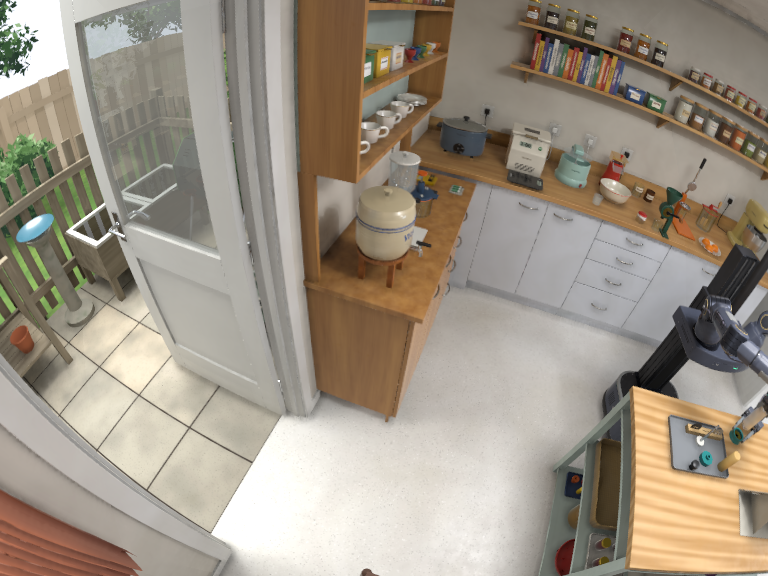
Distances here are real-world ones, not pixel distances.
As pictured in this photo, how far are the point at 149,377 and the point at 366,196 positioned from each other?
173.3 cm

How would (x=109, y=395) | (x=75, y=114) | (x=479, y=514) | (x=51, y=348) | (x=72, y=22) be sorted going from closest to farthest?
(x=72, y=22) → (x=479, y=514) → (x=109, y=395) → (x=51, y=348) → (x=75, y=114)

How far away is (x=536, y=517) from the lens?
1.555 metres

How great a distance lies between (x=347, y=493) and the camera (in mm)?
1629

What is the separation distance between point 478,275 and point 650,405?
1563 millimetres

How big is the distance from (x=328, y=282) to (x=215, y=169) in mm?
603

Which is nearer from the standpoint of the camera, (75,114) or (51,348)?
(51,348)

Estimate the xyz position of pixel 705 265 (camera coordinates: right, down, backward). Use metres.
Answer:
(2.042, -0.143, -1.847)

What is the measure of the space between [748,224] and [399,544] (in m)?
2.989

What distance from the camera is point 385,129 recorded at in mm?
1272

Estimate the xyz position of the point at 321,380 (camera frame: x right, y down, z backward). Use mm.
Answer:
(-313, 464, -1877)

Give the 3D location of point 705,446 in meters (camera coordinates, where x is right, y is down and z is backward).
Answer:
(1.221, 0.602, -1.014)

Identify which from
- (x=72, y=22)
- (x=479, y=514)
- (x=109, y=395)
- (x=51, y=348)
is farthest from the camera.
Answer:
(x=51, y=348)

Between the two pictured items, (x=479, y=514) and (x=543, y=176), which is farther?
(x=543, y=176)

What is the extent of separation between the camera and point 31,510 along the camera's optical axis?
380mm

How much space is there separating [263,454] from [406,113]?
172.0 centimetres

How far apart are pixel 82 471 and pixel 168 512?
44.5 centimetres

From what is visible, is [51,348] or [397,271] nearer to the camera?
[397,271]

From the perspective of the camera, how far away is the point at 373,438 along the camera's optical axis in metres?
1.855

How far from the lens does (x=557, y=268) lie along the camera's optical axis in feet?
7.612

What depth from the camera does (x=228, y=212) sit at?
1063 mm

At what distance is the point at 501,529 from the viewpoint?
1.517 metres

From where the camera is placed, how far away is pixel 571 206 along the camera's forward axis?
199.2 centimetres
